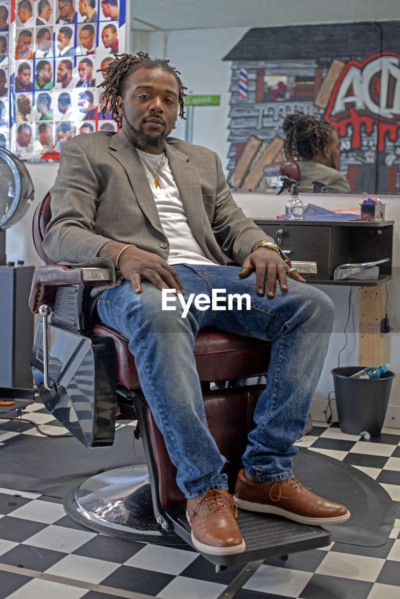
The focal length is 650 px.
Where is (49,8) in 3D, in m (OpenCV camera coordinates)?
(-0.83, -1.60, 3.54)

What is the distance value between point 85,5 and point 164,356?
2.54 meters

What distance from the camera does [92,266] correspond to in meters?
1.84

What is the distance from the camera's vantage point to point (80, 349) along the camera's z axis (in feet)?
6.40

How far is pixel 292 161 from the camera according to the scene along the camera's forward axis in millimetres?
3260

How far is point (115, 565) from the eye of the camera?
5.92ft

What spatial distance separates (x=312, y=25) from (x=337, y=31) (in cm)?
13

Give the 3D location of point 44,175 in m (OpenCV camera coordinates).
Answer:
(-0.88, -0.70, 3.65)

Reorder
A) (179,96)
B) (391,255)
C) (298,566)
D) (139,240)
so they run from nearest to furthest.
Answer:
(298,566), (139,240), (179,96), (391,255)

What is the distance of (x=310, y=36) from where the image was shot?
10.4 ft

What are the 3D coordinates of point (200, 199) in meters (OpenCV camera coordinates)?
(0.00, -0.37, 2.36)

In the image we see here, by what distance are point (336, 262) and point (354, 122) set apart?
74 centimetres

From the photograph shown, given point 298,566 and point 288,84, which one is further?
point 288,84

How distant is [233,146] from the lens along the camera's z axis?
3322 millimetres

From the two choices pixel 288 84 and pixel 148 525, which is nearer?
pixel 148 525

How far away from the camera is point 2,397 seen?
3350mm

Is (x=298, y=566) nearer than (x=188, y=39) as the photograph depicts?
Yes

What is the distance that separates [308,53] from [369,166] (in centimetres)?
64

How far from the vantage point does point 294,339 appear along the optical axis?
1871 mm

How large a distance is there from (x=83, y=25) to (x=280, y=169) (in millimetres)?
1334

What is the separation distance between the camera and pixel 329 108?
124 inches

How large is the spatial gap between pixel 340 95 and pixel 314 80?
5.9 inches

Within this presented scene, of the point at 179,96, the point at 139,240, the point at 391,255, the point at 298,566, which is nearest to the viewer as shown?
the point at 298,566
